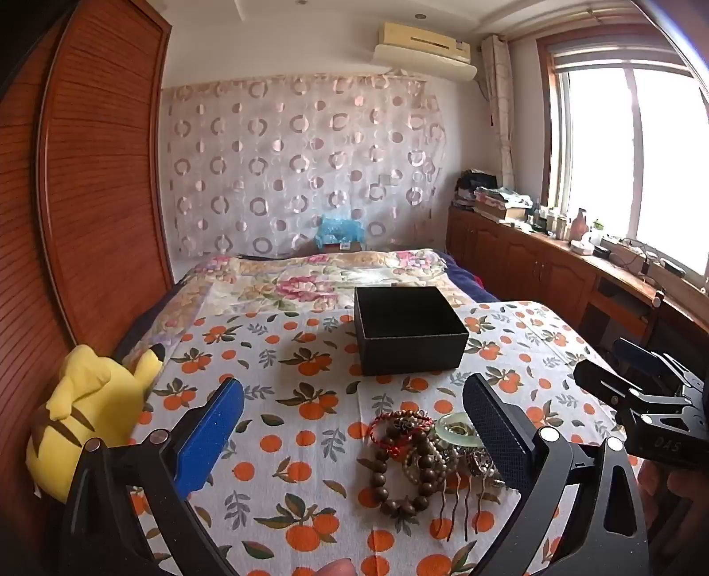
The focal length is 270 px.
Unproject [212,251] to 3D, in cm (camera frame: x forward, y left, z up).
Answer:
(198.8, 115.8, 41.0)

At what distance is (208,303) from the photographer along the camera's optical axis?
97.4 cm

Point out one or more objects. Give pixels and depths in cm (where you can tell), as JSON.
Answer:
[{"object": "low cabinet", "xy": [554, 266], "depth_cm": 120.3}, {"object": "metal hair comb", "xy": [453, 511], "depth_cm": 16.7}, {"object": "floral quilt", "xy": [333, 275], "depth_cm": 134.9}, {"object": "yellow plush toy", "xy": [89, 417]}, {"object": "red cord bracelet", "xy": [401, 421]}, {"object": "wooden wardrobe", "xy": [89, 177]}]

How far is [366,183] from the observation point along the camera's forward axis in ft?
6.639

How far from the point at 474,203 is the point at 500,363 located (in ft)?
6.448

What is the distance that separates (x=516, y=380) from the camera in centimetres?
30.2

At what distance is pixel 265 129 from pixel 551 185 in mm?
2164

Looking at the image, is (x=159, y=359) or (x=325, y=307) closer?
(x=159, y=359)

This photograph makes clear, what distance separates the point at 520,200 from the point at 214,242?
7.627ft

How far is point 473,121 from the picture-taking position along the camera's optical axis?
6.131ft

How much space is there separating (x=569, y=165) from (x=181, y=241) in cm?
310.5

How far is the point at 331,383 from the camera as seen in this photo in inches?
12.09

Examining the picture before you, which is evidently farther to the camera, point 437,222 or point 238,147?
point 437,222

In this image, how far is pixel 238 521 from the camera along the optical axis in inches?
6.03

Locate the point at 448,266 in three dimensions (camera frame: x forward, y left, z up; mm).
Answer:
(1454, -529, 197)

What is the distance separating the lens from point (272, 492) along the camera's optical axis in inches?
7.25

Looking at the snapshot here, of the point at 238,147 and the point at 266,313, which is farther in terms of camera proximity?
the point at 238,147

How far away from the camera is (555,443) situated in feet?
0.178
